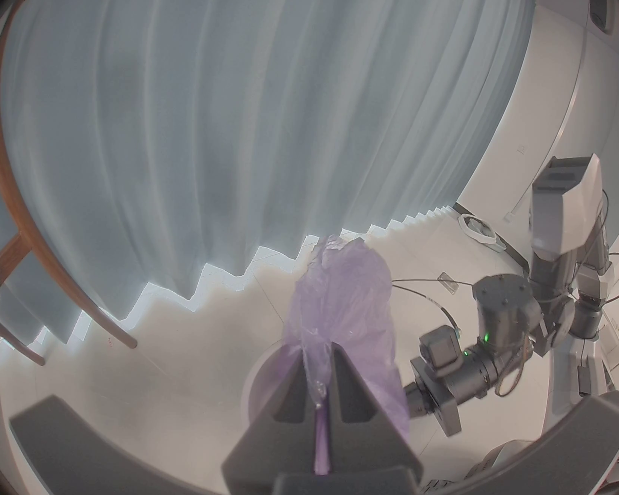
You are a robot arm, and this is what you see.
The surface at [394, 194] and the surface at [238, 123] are 783 mm apart.
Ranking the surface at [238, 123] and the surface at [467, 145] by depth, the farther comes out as the surface at [467, 145].
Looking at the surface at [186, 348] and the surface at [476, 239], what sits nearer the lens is the surface at [186, 348].
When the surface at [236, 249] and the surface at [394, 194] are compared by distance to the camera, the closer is the surface at [236, 249].
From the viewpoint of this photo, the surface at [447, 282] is 843 mm away.
